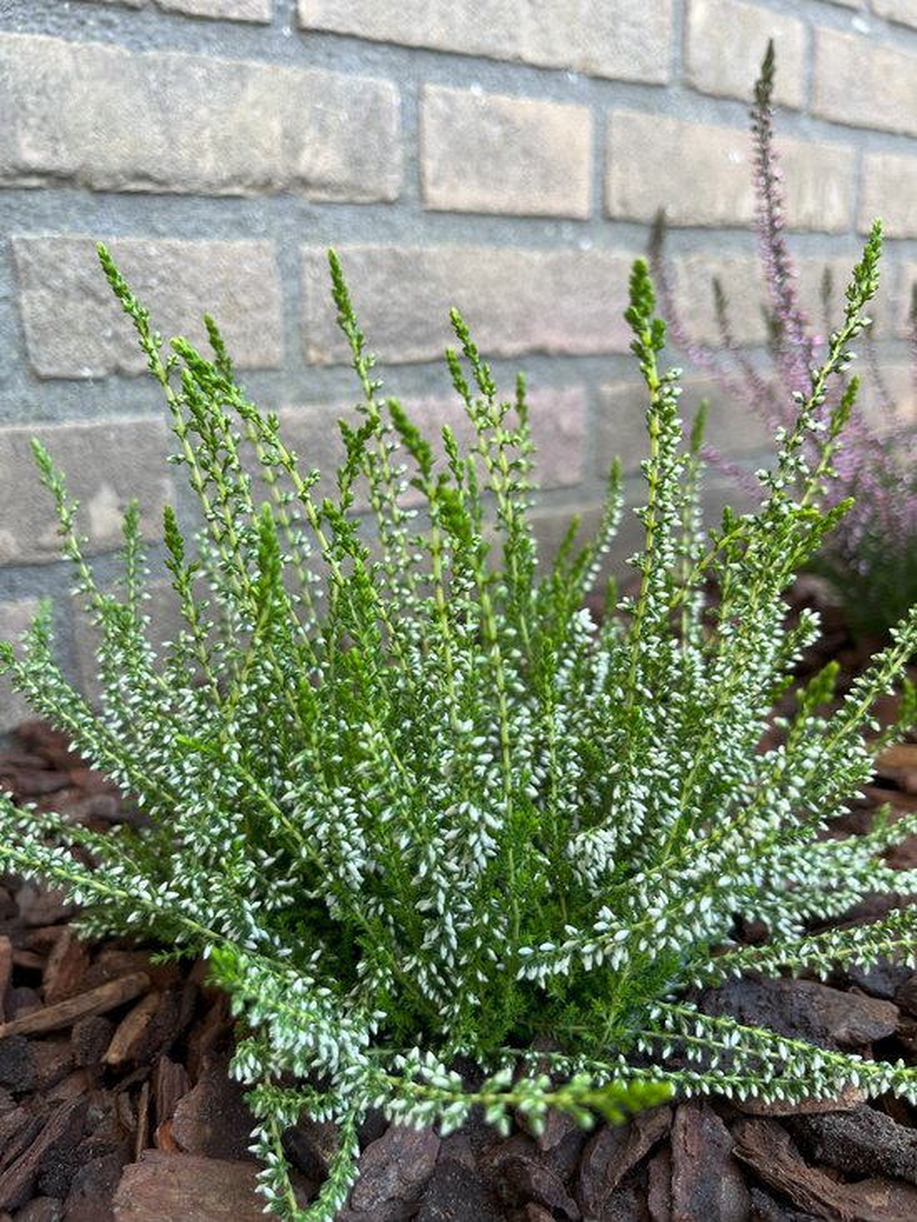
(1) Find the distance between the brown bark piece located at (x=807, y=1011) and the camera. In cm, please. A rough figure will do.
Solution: 62 centimeters.
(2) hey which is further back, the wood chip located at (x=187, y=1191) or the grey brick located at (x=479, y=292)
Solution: The grey brick.
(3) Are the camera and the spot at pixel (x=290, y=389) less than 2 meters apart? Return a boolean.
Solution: True
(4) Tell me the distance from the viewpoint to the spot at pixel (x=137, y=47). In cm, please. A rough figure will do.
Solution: 76 centimeters.
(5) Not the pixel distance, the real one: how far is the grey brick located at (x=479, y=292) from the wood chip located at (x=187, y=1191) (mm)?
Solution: 536 millimeters.
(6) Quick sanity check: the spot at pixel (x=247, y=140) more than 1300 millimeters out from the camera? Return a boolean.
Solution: False
